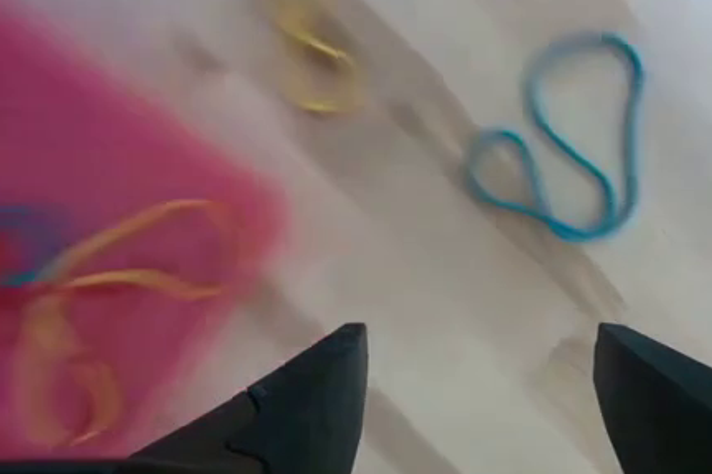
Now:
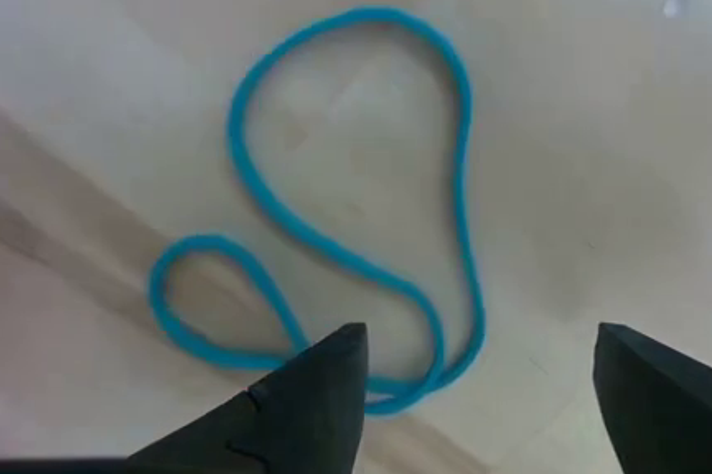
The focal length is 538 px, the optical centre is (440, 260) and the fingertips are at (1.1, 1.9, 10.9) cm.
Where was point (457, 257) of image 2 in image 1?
[625, 157]
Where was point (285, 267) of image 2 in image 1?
[539, 153]
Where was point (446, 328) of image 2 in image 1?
[615, 197]
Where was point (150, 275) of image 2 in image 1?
[468, 151]
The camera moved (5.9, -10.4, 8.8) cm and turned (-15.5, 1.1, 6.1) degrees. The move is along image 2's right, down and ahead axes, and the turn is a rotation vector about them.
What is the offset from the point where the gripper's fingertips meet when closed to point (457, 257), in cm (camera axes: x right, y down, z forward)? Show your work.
In image 1: (625, 157)
Lens distortion: small
Corrected for the turn = (625, 157) rotated by (15.5, -1.1, -6.1) degrees = (610, -26)
Disparity in y = -26 - 257 = -283 px
Pixels from centre = -26 - 260 = -286 px
Depth = (focal length × move down - pixels from centre × move ahead) / disparity = (538 × (-10.4) - (-286) × 8.8) / (-283) = (-5595.2 - (-2516.8)) / (-283) = -3078.4 / (-283) = 10.9 cm
Right of the camera = (x - centre x) × depth / focal length = (457 - 440) × 10.9 / 538 = 0.3 cm
Down from the camera = (y - centre y) × depth / focal length = (257 - 260) × 10.9 / 538 = -0.1 cm
From the fingertips = (right, down, depth) - fingertips = (0.3, -0.1, 10.9) - (1.1, 1.9, 10.9) = (-0.8, -2.0, 0.0) cm
Between the fingers? maybe
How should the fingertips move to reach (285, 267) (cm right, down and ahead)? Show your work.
In image 1: (539, 153)
Lens distortion: small
Corrected for the turn = (539, 153) rotated by (15.5, -1.1, -6.1) degrees = (516, -21)
Disparity in y = -21 - 267 = -288 px
Pixels from centre = -21 - 260 = -281 px
Depth = (focal length × move down - pixels from centre × move ahead) / disparity = (538 × (-10.4) - (-281) × 8.8) / (-288) = (-5595.2 - (-2472.8)) / (-288) = -3122.4 / (-288) = 10.8 cm
Right of the camera = (x - centre x) × depth / focal length = (285 - 440) × 10.8 / 538 = -3.1 cm
Down from the camera = (y - centre y) × depth / focal length = (267 - 260) × 10.8 / 538 = 0.1 cm
From the fingertips = (right, down, depth) - fingertips = (-3.1, 0.1, 10.8) - (1.1, 1.9, 10.9) = (-4.2, -1.8, -0.1) cm
Between the fingers? maybe
